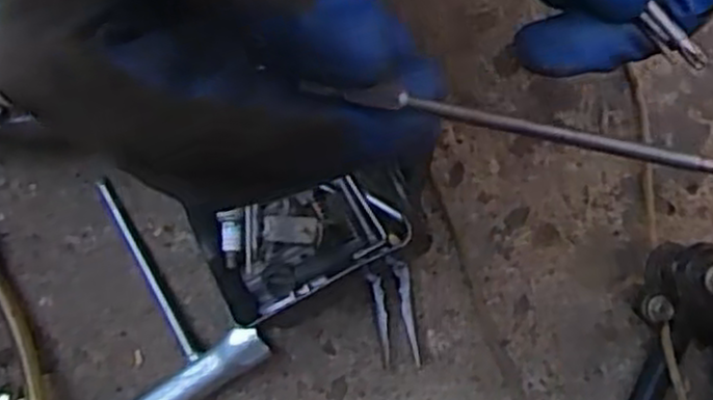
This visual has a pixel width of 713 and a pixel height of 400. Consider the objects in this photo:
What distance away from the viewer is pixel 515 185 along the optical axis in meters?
0.449

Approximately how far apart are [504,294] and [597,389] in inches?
2.62

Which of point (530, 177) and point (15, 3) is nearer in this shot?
point (15, 3)

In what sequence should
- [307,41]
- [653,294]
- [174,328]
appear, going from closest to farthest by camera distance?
[307,41], [653,294], [174,328]

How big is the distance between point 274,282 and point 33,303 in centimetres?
14.0

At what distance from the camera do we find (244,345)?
41.0cm

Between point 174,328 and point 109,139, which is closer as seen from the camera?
point 109,139

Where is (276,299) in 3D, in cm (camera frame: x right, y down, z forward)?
(-4.0, 5.0, 42.2)

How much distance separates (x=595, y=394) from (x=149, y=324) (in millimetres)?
236

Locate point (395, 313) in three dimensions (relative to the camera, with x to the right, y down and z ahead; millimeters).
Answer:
(21, 58, 425)

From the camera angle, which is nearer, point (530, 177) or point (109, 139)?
point (109, 139)

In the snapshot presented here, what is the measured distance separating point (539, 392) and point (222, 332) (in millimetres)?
166

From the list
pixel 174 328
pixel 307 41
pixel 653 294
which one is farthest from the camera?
pixel 174 328

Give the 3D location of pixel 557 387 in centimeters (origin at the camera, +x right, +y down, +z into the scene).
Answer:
(10.4, 9.6, 42.0)

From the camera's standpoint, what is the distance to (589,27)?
9.58 inches

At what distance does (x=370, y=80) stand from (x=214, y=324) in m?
0.282

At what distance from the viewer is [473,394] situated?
16.48 inches

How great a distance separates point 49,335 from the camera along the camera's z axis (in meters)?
0.452

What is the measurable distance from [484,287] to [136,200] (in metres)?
0.196

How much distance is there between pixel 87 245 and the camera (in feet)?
1.531

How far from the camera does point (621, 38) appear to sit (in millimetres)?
244

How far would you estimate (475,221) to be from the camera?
0.444 meters

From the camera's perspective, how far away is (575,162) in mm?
449
